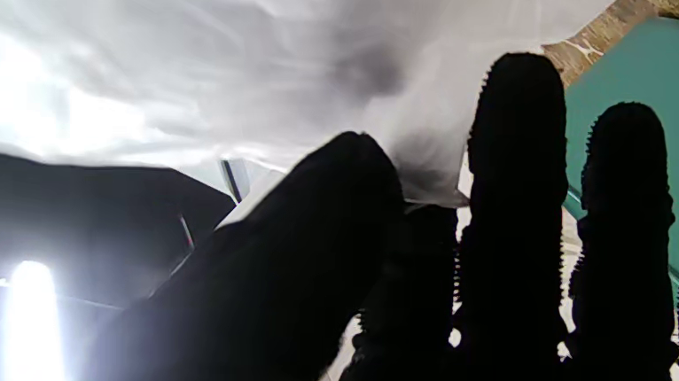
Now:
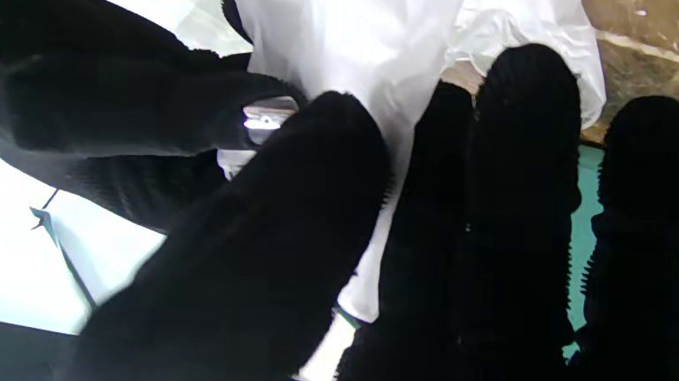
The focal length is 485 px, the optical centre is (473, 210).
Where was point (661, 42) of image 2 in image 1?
out of view
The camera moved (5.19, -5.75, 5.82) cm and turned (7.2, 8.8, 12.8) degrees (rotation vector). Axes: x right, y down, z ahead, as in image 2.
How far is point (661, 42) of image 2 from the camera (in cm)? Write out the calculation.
In image 1: out of view, so can't triangulate
Depth ≈ 15.5 cm
